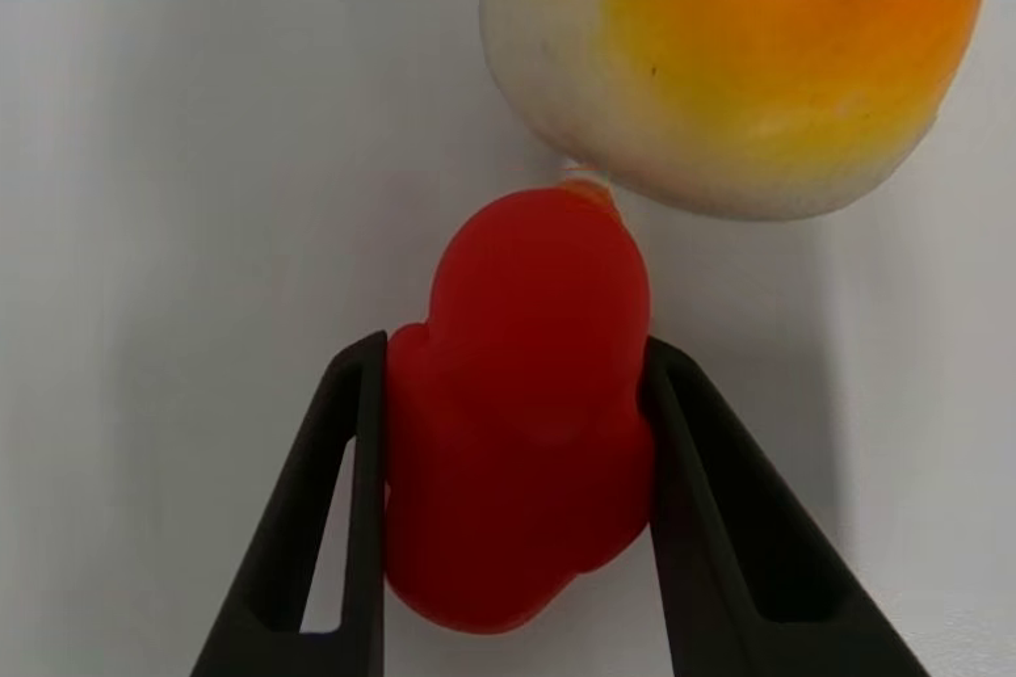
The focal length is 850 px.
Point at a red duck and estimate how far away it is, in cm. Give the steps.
Position in the image: (519, 404)
Opposite edges: (387, 406), (639, 406)
Size in pixels = 639 − 387 = 252 px
Physical size ≈ 3.0 cm
Depth = focal length × physical size ÷ size in pixels = 850 × 3.0 ÷ 252 = 10.1 cm
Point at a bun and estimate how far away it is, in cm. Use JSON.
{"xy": [737, 57], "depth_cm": 9.5}
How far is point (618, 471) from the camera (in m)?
0.100
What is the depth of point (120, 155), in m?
0.141
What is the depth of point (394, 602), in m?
0.131
